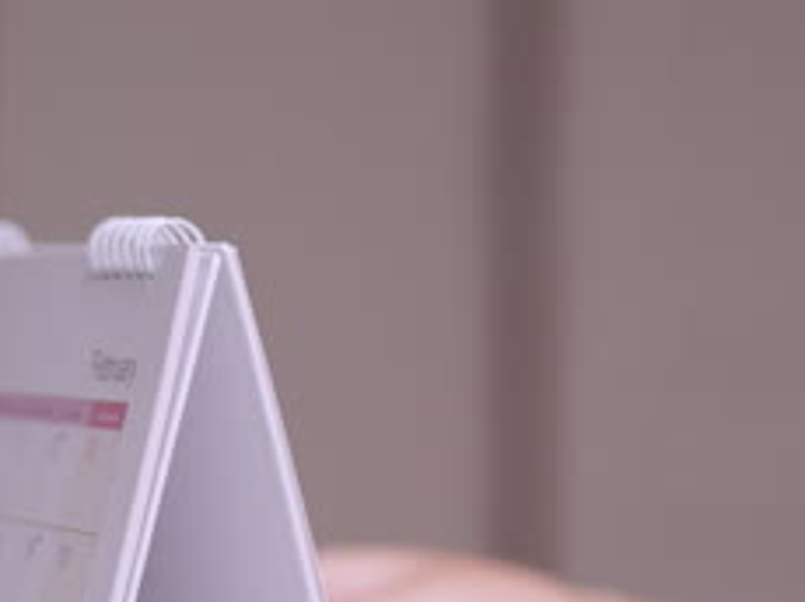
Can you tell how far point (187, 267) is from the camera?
about 75 cm
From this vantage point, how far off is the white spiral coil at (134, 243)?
about 76 cm
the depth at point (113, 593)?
about 72 cm
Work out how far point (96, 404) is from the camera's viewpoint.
about 77 cm
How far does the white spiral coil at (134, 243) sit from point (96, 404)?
about 4 cm
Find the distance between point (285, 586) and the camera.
about 75 cm
